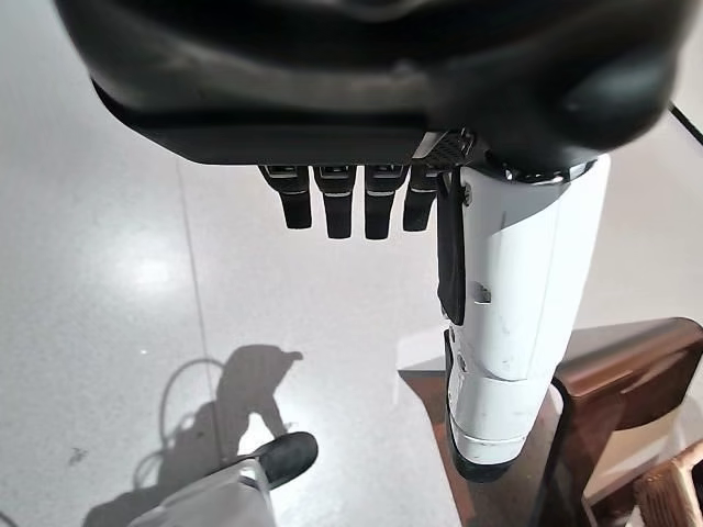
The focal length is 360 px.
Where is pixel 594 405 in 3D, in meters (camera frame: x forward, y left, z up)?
(0.352, -0.230, -0.146)

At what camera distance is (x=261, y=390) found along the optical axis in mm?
557

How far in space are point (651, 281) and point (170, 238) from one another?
1.029 meters

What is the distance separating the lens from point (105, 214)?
0.633 meters

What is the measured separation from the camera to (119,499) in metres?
0.465

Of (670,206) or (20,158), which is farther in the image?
(670,206)

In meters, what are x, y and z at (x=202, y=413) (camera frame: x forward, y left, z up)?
(0.528, 0.234, -0.229)

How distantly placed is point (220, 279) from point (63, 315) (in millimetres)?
230

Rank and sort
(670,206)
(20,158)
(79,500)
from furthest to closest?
1. (670,206)
2. (20,158)
3. (79,500)

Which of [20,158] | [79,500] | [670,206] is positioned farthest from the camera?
[670,206]

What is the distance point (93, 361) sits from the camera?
1.738 feet

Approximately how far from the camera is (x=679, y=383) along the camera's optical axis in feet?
1.523

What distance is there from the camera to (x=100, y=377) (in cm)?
52.3

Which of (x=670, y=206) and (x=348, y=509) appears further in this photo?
(x=670, y=206)

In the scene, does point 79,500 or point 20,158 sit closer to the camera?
point 79,500

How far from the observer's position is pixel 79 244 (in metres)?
0.600

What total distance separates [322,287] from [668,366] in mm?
498

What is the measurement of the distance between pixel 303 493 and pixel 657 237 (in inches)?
38.86

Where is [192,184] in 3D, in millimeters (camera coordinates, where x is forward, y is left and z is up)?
(696, 327, 142)

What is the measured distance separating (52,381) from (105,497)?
0.180 meters

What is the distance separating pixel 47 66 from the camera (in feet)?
2.501

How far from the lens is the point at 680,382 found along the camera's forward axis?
1.523 ft

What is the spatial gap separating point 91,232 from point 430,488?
0.691 m
